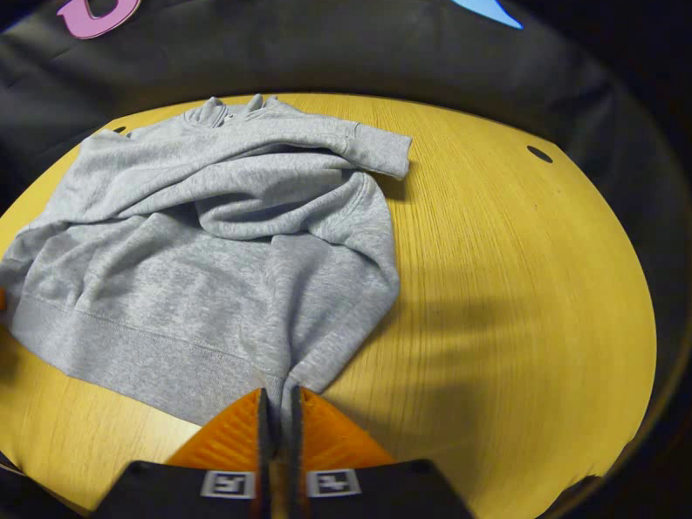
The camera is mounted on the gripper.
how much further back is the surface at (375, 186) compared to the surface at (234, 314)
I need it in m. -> 0.068 meters
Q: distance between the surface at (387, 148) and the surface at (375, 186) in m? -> 0.048 meters
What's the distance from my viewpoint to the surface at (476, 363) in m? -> 0.162 meters
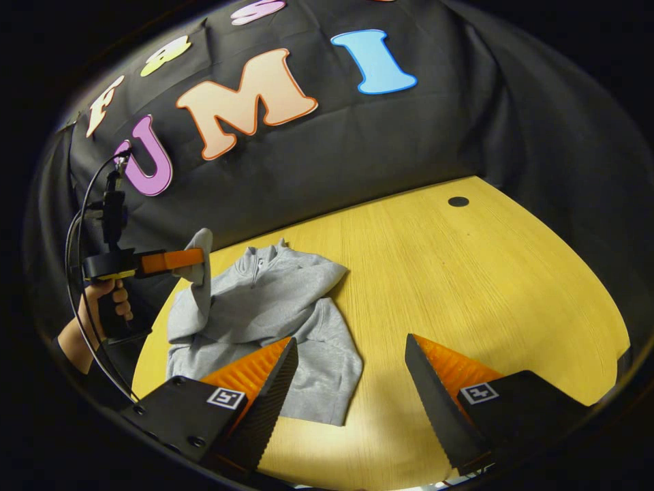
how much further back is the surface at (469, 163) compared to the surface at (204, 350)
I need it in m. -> 0.183 meters
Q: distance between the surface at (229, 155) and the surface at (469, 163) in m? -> 0.739 meters
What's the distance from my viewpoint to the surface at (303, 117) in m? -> 0.502 meters
